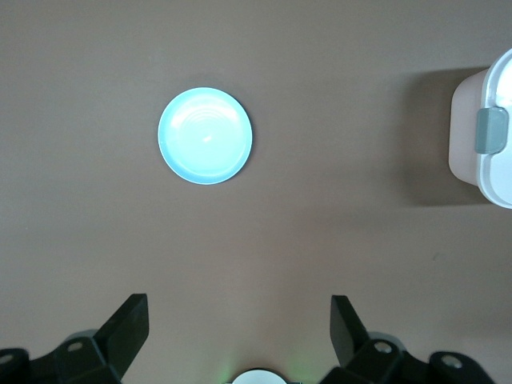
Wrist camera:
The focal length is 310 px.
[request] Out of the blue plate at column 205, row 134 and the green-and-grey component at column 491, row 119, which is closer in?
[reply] green-and-grey component
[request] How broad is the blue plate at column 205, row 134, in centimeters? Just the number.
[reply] 18.2
